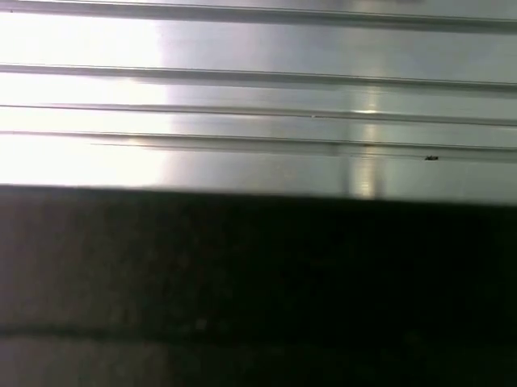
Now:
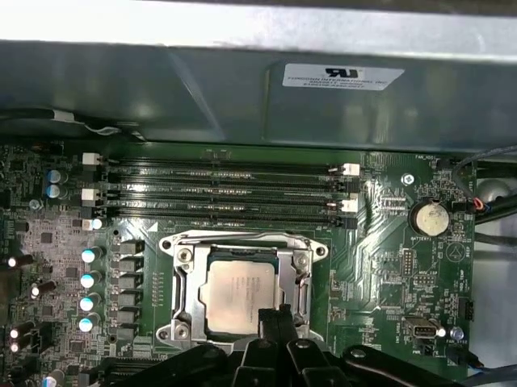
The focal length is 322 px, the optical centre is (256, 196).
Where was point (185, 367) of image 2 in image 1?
on the gripper
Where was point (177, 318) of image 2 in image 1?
out of view
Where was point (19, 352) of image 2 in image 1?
out of view
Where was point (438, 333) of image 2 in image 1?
out of view
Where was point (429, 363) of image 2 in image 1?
out of view
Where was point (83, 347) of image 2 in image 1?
out of view
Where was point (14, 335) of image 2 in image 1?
out of view
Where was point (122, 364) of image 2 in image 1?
out of view
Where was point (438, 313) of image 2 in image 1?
out of view
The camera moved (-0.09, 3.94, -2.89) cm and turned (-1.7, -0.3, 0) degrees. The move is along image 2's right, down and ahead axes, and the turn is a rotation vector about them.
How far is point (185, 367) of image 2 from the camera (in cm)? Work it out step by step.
Match in image 1: it moves with the camera, so can't triangulate
Depth by eye ≈ 9.9 cm
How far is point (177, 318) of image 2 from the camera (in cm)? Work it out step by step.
Match in image 1: out of view, so can't triangulate
Depth by eye ≈ 19.2 cm
